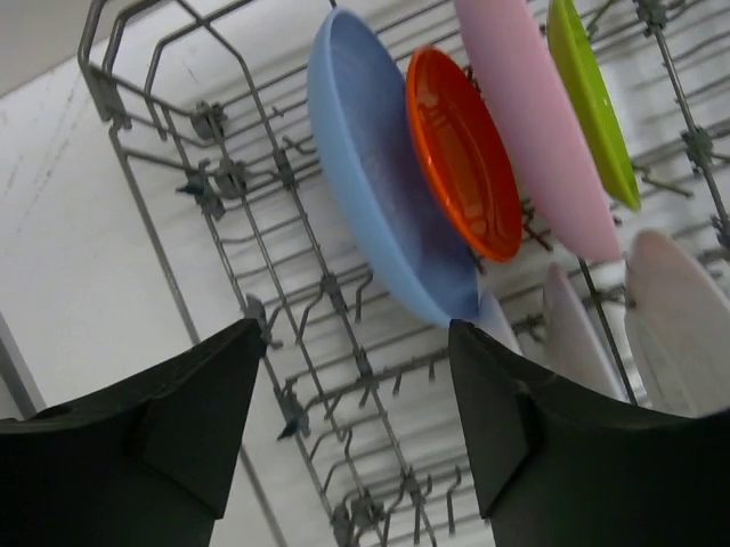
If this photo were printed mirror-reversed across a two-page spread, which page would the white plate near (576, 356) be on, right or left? Left
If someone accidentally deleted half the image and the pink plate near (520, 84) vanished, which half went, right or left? Right
